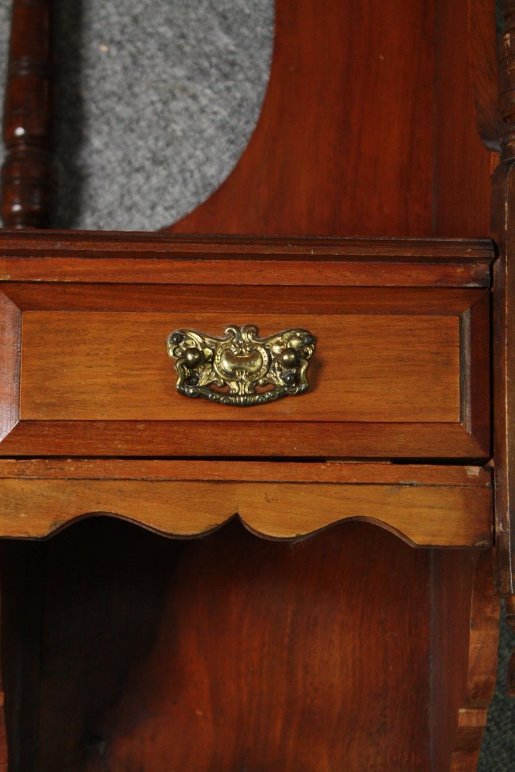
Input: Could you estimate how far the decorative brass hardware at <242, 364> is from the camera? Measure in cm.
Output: That's 84.7 cm.
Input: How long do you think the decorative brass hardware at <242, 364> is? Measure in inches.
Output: Looks like 3.3 in.
